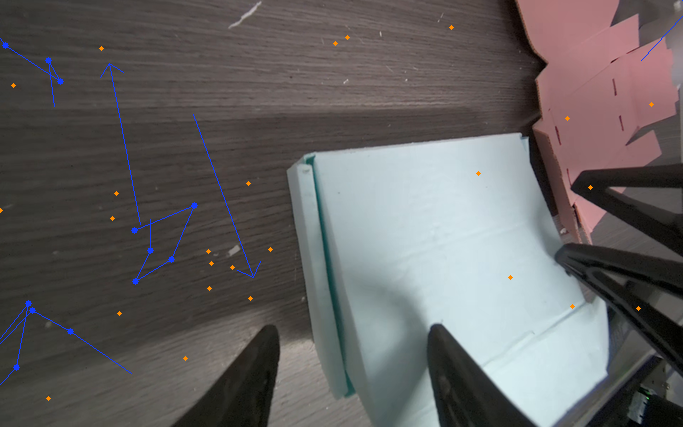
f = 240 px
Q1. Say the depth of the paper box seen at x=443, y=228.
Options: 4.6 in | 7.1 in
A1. 4.6 in

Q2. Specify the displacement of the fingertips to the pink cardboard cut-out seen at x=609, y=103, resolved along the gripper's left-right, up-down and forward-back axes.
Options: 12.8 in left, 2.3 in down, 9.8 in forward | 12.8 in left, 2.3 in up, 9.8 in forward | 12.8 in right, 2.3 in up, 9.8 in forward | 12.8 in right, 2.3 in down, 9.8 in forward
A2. 12.8 in right, 2.3 in up, 9.8 in forward

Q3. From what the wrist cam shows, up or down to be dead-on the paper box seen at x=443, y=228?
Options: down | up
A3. up

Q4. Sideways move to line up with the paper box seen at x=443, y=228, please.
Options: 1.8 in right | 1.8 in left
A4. 1.8 in right

